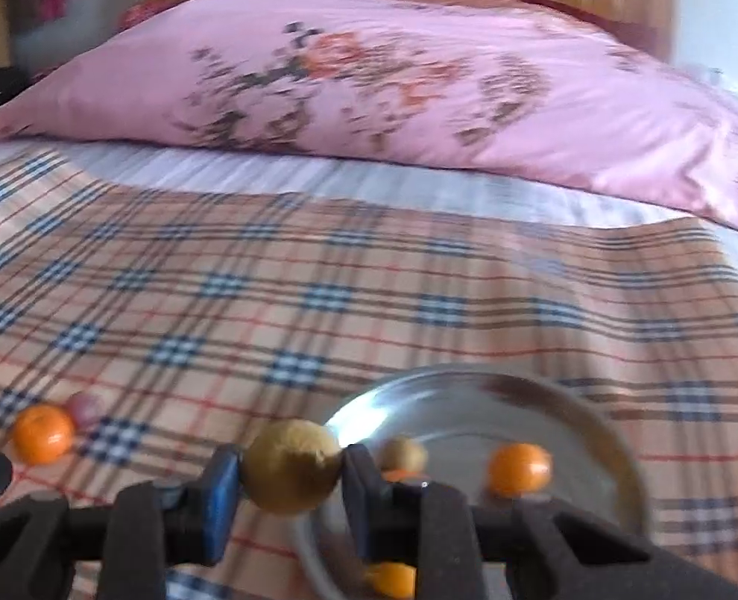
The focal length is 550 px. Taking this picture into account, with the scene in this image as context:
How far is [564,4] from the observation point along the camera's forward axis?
1646 millimetres

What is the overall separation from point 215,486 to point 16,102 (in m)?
1.106

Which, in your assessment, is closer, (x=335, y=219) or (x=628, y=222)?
(x=335, y=219)

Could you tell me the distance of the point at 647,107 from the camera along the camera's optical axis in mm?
843

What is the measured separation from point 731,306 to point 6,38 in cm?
268.5

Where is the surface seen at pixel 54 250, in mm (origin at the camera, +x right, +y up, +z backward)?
(-360, 62, -569)

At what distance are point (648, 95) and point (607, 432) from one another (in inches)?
31.52

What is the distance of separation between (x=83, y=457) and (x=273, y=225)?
1.100 feet

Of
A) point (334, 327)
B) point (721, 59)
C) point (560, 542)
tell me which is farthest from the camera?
point (721, 59)

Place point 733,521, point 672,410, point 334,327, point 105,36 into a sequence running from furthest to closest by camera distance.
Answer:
point 105,36 > point 334,327 > point 672,410 > point 733,521

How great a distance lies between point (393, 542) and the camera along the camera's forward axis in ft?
0.307

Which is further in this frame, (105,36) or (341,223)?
(105,36)

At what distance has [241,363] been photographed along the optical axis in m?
0.407

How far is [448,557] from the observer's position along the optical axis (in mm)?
71

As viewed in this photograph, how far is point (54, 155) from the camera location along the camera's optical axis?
73.6 centimetres

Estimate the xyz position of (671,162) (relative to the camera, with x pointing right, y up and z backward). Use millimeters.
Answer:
(502, 228, -803)

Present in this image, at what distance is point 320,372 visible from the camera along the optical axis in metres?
0.406

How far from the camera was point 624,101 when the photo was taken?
0.844m

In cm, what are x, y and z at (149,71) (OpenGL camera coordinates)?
(-35.2, 38.6, -82.0)

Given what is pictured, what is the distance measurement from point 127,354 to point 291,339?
0.133 metres

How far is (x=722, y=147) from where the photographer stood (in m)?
0.819

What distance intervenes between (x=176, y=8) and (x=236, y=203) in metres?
0.503

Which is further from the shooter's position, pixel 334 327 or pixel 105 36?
pixel 105 36
